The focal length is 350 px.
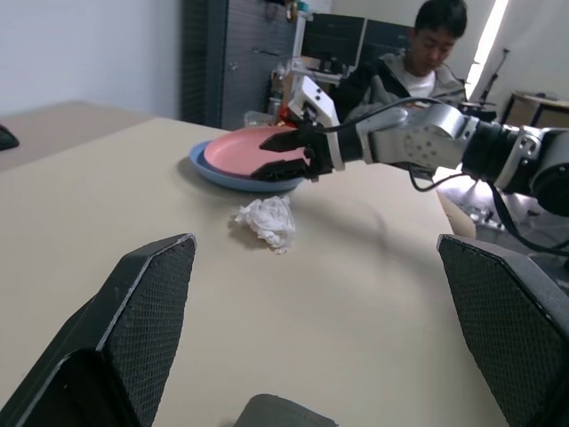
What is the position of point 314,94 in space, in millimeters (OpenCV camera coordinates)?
(35, -150, 435)

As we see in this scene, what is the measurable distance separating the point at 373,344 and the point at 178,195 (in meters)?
0.308

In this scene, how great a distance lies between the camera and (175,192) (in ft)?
1.523

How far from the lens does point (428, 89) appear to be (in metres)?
1.251

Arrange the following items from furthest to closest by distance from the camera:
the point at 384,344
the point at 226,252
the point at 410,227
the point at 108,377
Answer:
the point at 410,227 → the point at 226,252 → the point at 384,344 → the point at 108,377

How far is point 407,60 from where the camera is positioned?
1205 millimetres

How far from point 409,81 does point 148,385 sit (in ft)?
4.444

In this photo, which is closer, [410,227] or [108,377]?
[108,377]

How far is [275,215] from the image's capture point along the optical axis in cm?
39.4

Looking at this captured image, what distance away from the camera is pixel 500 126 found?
1.156 feet

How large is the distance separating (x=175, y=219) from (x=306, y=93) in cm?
21.6

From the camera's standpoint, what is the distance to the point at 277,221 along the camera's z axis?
39.0 cm

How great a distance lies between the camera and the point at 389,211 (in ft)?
1.673

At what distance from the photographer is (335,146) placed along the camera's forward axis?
0.425 m

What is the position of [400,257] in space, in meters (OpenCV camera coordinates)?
(0.131, 0.049, 0.401)

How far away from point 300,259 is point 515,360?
304mm

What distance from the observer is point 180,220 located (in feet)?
1.329

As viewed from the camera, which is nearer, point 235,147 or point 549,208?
point 549,208

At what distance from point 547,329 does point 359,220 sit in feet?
1.352

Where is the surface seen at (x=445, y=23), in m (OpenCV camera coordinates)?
(0.474, -0.568, 1.027)

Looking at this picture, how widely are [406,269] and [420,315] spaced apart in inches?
2.81

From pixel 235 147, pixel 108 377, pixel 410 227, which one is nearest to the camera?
pixel 108 377

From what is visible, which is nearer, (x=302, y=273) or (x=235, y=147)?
(x=302, y=273)
